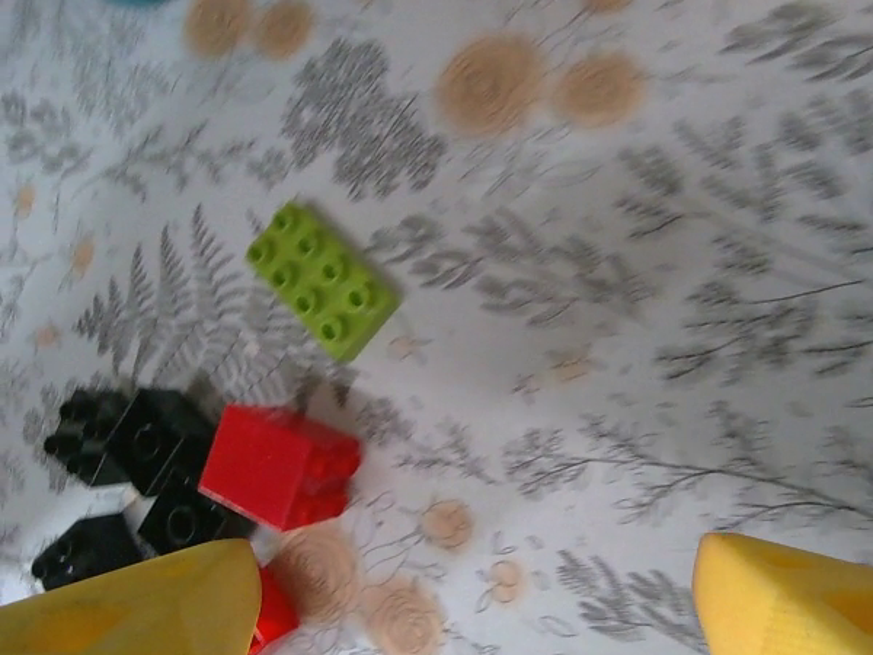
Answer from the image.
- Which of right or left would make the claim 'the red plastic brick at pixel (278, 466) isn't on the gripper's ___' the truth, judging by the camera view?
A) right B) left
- A) right
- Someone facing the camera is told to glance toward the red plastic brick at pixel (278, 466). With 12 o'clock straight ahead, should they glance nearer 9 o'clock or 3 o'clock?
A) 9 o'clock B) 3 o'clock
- B) 3 o'clock
